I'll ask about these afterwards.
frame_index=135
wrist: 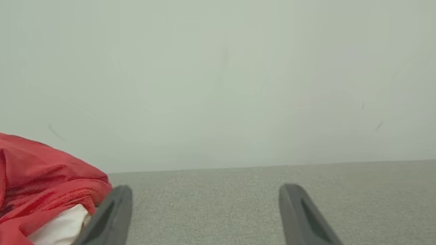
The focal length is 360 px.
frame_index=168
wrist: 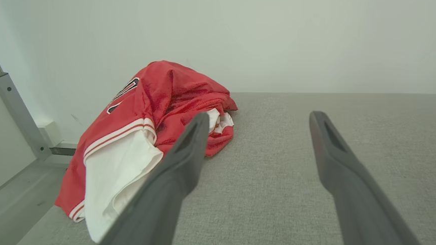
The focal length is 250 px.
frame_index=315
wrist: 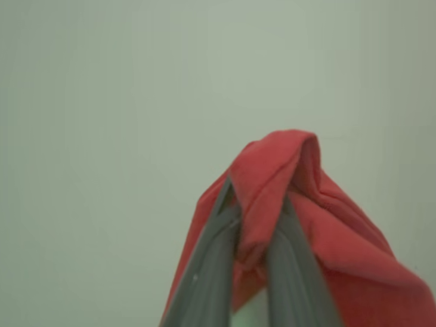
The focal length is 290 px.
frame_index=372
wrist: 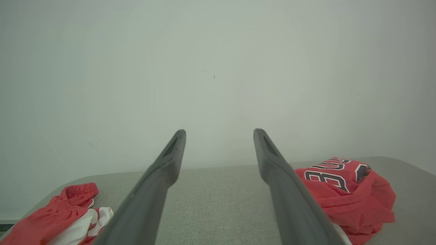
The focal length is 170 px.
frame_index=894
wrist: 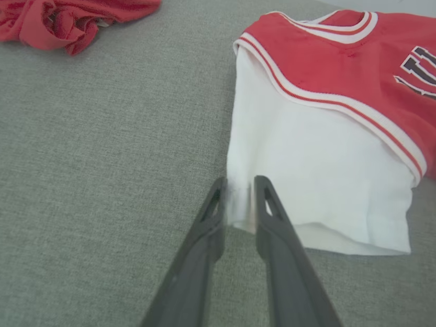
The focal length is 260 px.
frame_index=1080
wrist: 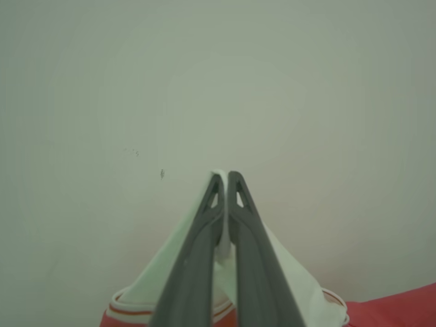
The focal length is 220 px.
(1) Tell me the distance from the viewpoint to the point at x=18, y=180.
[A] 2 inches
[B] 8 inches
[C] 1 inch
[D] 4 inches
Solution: [B]
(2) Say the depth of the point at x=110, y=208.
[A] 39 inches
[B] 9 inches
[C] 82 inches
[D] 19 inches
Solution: [B]
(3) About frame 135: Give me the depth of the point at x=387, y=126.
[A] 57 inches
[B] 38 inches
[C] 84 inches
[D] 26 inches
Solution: [D]
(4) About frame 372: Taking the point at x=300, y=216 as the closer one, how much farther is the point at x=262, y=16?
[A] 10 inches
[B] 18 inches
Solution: [B]
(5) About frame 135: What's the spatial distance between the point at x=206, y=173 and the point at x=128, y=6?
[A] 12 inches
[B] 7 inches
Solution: [A]
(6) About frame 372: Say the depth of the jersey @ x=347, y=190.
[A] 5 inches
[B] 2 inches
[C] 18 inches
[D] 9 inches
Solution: [D]
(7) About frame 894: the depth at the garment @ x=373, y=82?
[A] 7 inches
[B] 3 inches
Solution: [A]
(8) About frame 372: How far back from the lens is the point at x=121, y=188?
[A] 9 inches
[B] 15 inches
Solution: [B]
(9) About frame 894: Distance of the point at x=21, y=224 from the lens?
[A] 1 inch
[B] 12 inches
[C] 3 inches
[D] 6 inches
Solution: [D]
